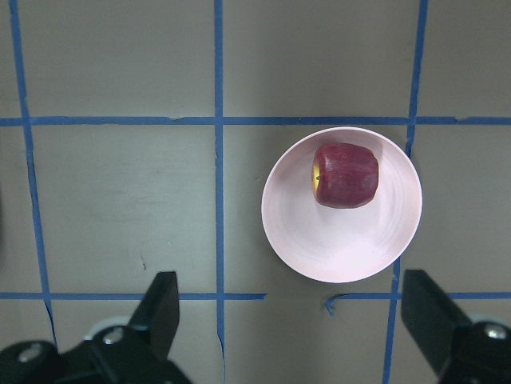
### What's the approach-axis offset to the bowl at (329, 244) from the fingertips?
It's 31.8 cm.

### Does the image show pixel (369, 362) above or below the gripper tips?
Pixel (369, 362) appears below the gripper tips in the image.

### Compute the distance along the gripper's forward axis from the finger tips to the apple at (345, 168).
About 24.6 cm, forward only.

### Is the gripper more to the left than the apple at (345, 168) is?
yes

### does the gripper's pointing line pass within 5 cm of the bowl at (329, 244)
no

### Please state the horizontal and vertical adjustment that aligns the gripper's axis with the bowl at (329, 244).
Move 6.9 cm to the right and 9.8 cm down.

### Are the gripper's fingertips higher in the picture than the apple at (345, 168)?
No.

